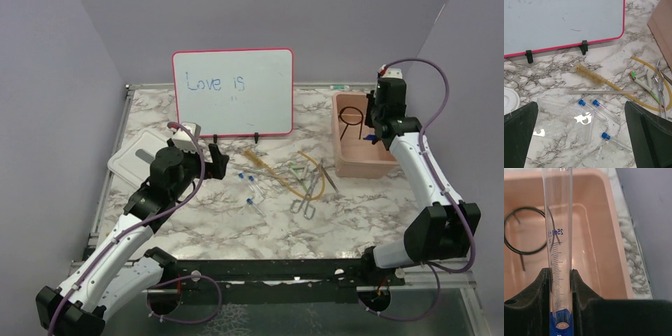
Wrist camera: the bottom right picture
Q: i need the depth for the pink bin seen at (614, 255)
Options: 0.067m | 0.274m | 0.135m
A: 0.274m
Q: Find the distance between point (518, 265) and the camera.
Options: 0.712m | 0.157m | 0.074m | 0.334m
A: 0.334m
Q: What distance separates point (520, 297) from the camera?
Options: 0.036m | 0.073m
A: 0.073m
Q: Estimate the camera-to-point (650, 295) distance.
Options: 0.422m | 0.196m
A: 0.422m
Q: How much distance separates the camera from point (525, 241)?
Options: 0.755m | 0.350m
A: 0.350m
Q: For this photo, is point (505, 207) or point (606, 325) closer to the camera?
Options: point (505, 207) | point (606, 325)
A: point (606, 325)
